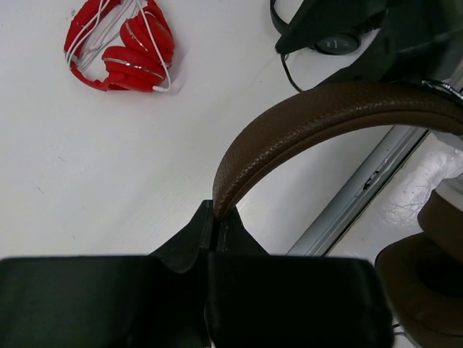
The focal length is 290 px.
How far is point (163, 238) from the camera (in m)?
0.440
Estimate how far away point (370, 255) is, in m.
0.389
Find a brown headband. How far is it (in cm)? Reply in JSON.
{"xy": [320, 114], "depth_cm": 10.1}
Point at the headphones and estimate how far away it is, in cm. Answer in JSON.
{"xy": [137, 67], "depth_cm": 40.0}
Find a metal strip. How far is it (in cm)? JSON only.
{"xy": [402, 139], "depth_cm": 40.8}
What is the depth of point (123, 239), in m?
0.448
